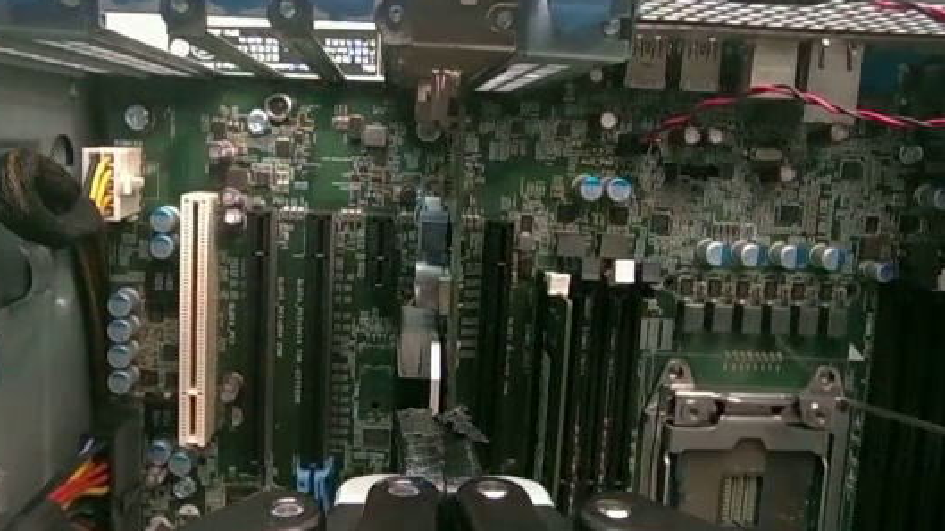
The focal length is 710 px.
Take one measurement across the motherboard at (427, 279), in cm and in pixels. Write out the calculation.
Actual size ≈ 27.3 cm
Edge pixels: (111, 257), (876, 311)
Apparent size = √((876 − 111)² + (311 − 257)²) = 767 px
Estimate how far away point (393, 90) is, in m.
0.242
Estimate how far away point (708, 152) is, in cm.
24.3
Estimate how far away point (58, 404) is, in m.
0.228
